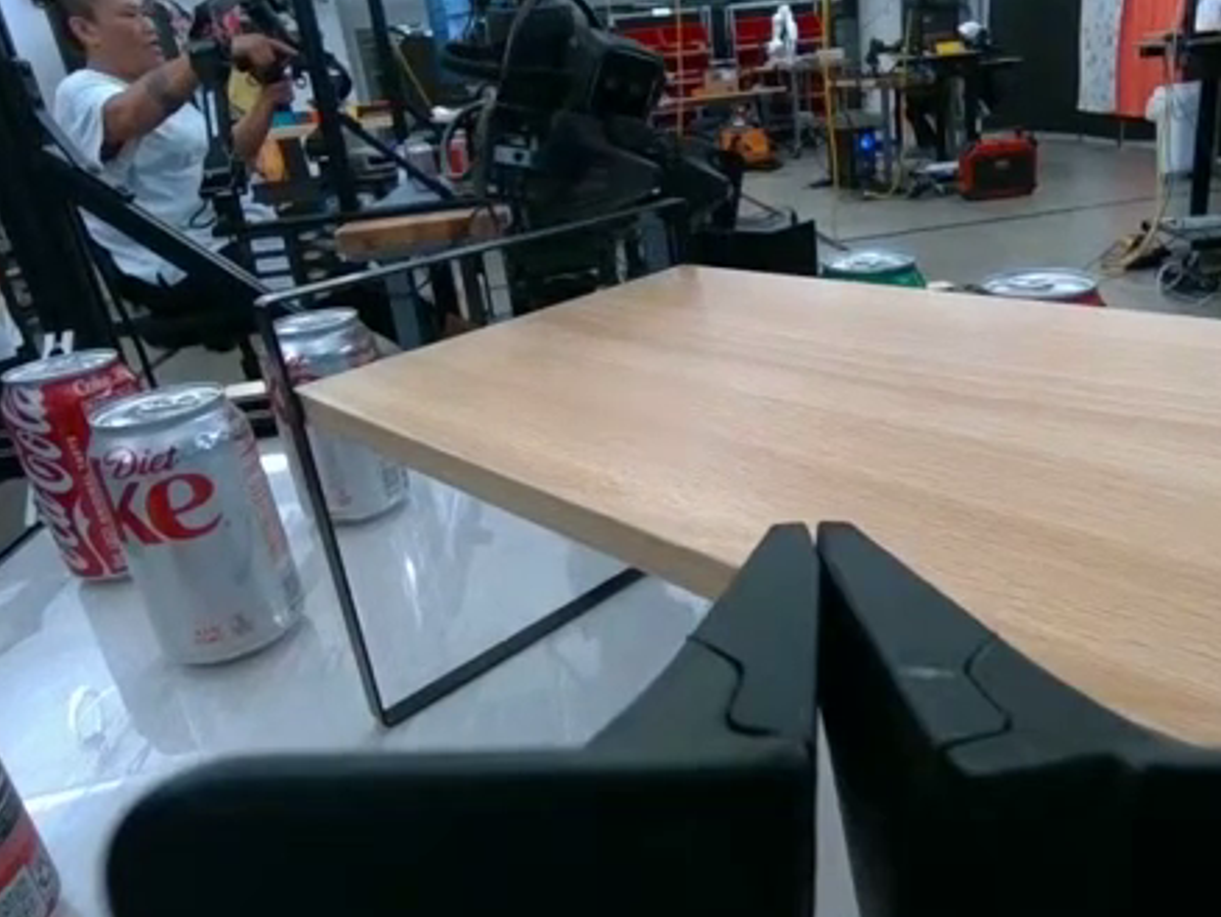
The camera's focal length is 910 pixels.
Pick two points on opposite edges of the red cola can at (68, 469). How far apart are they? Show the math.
Actual span ~ 12.5 cm
Edges: (68, 355), (68, 567)
Span in the image = 567 - 355 = 212 px
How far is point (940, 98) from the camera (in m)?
4.380
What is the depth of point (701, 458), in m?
0.230
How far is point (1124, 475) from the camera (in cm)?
19.5
